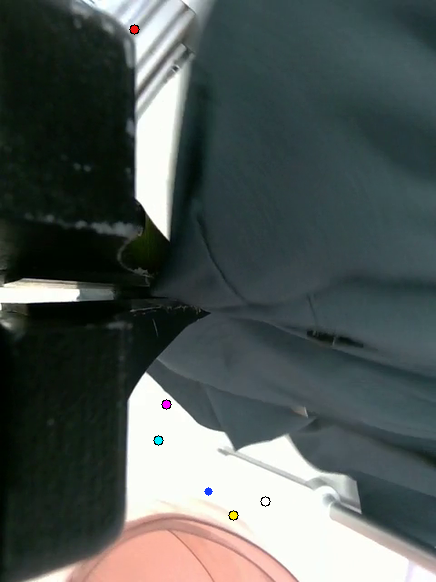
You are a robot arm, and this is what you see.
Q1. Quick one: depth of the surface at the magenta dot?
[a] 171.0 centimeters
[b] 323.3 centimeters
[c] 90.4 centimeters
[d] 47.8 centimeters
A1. d

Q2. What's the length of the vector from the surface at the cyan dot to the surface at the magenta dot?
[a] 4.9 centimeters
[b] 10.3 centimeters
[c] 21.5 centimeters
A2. a

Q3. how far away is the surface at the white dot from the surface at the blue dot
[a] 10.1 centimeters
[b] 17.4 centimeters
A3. a

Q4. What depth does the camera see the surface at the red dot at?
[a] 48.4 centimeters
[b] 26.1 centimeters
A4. a

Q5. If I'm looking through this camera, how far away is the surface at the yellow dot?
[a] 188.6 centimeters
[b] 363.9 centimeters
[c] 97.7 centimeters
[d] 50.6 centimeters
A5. d

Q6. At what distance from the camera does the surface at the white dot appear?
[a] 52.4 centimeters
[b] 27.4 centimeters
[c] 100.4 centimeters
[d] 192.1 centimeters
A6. a

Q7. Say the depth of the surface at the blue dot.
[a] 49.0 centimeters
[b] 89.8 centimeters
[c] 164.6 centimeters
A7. a

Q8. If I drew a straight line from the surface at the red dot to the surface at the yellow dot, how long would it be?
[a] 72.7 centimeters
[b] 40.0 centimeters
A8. a

